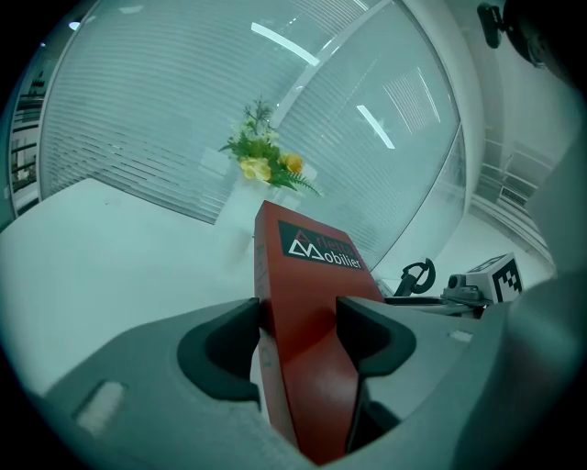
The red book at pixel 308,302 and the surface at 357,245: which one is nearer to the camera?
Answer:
The red book at pixel 308,302.
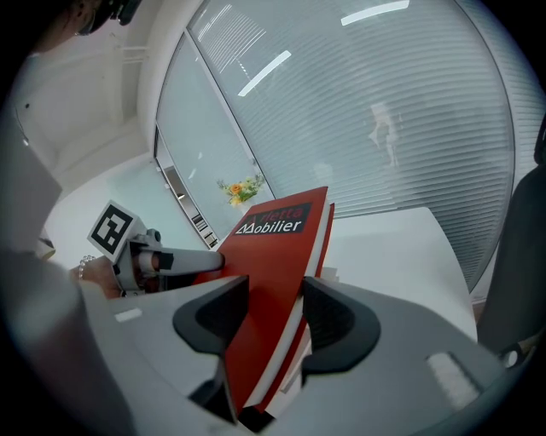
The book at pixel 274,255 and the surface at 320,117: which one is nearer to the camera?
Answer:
The book at pixel 274,255.
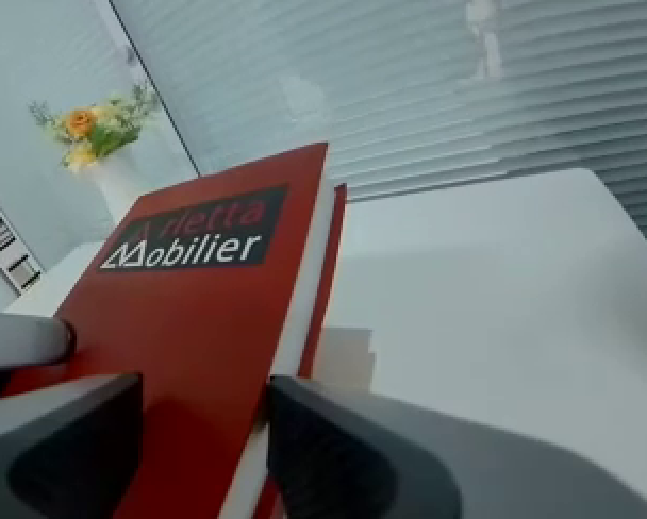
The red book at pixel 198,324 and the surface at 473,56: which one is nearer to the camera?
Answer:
The red book at pixel 198,324.
